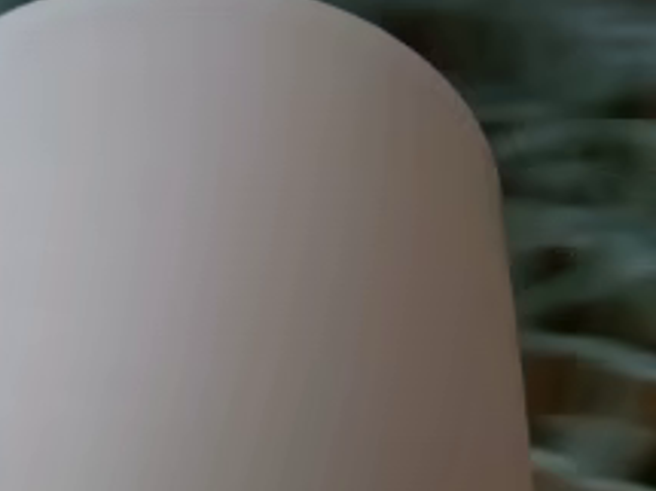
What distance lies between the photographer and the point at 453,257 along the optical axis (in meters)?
0.086

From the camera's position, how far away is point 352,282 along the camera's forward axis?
0.076m

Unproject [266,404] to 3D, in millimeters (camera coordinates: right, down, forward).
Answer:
(-4, 11, 67)

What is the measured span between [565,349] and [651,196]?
0.179 ft

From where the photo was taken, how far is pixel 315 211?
0.253 feet

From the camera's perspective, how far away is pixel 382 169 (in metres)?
0.084

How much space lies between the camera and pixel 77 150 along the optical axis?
0.247 feet

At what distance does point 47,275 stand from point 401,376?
0.027 metres

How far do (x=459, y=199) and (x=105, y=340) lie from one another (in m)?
0.037

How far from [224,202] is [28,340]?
0.018m

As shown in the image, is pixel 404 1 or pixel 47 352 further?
pixel 404 1

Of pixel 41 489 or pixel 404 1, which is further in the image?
pixel 404 1

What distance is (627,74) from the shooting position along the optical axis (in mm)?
342

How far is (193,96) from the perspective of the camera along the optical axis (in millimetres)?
78

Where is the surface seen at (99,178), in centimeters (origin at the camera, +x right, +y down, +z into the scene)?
(-1.7, -0.5, 7.4)

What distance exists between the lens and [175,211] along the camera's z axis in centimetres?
7.3

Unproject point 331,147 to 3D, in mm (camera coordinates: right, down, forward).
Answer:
(0, -8, 81)

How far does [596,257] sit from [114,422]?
0.271 metres

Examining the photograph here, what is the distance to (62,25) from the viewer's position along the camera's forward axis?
8.2cm
